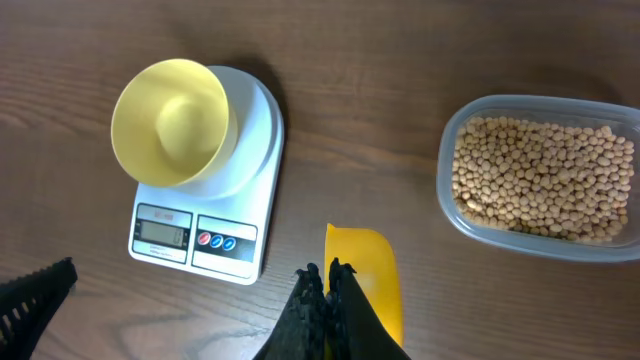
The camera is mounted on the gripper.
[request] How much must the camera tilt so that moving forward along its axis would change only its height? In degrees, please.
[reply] around 12°
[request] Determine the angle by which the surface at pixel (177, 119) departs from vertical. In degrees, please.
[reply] around 79°
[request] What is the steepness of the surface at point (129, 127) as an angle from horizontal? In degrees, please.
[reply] around 72°
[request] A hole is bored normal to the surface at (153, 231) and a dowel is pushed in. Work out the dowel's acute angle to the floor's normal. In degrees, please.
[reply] around 8°
